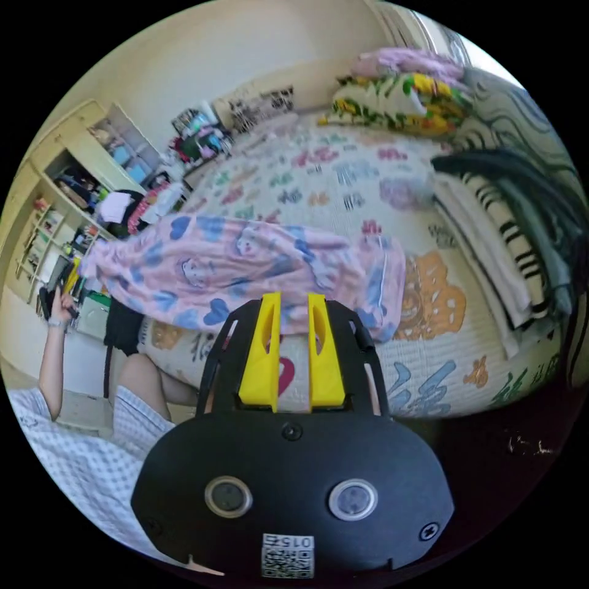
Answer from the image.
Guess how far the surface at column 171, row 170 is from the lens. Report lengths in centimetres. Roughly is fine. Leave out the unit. 133
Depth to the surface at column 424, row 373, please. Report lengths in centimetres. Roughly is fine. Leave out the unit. 20
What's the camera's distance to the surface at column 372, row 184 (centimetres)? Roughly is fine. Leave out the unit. 39
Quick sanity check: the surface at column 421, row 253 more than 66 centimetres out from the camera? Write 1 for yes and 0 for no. 0
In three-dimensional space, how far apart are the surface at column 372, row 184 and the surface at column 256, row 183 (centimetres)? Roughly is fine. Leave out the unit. 46
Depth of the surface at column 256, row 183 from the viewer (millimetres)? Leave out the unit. 608
